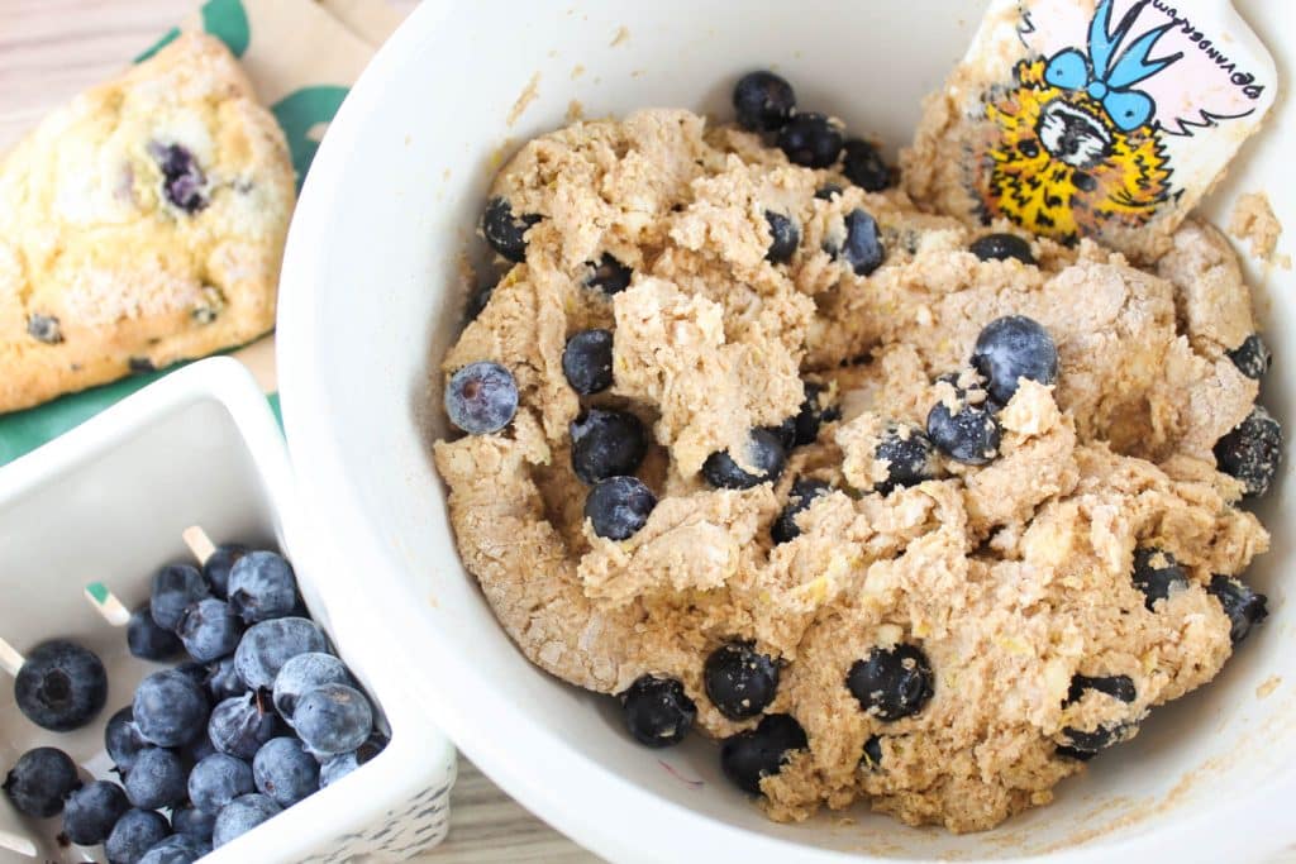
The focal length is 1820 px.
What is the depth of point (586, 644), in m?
0.308
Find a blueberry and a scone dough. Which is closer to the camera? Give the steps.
Blueberry: pixel (61, 686), depth ≈ 34.5 cm
Scone dough: pixel (857, 544), depth ≈ 30.4 cm
Compare the depths: 30.4 < 34.5
Answer: scone dough
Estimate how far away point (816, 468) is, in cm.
32.2
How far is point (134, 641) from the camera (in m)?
0.357
